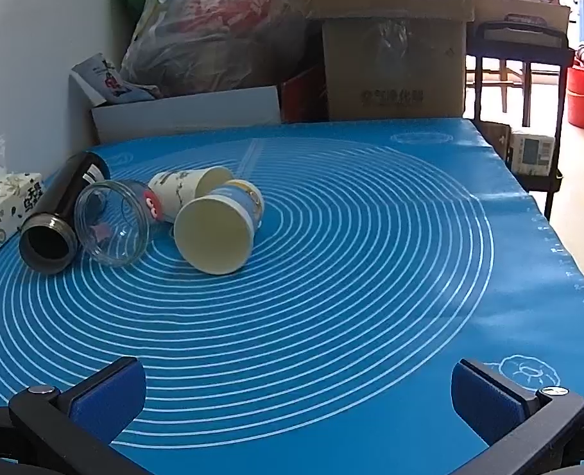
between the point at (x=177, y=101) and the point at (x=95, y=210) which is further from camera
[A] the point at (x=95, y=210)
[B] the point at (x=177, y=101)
[B]
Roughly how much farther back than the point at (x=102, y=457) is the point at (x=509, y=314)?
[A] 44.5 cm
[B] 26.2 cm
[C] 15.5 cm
[B]
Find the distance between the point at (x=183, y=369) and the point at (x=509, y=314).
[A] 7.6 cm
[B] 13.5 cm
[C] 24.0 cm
[C]
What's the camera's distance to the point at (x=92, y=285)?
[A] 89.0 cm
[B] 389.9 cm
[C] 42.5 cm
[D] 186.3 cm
[C]
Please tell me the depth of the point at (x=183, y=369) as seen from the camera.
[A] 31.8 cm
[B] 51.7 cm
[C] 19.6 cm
[A]
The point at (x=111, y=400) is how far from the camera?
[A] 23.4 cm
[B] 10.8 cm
[B]
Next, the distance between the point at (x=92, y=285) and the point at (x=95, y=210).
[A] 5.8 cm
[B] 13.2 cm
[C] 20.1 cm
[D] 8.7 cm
[D]
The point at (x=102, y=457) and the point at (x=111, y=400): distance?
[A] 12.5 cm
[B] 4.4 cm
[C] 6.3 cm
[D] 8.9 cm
[B]
